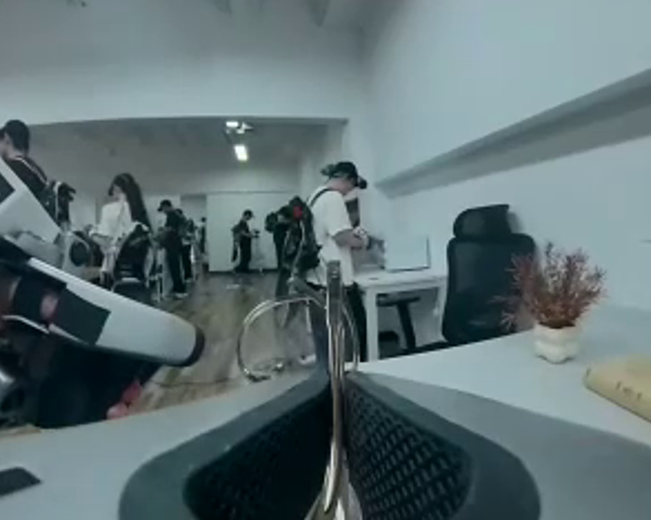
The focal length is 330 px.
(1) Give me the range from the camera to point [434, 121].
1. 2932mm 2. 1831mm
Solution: 2. 1831mm
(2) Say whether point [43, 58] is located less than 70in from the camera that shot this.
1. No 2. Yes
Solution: 1. No
